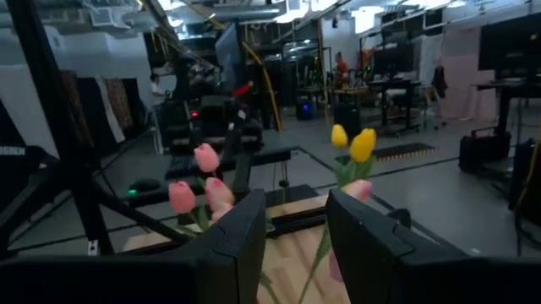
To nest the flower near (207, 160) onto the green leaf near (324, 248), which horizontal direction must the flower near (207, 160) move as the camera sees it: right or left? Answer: right
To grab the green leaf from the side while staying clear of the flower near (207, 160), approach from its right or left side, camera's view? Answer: right
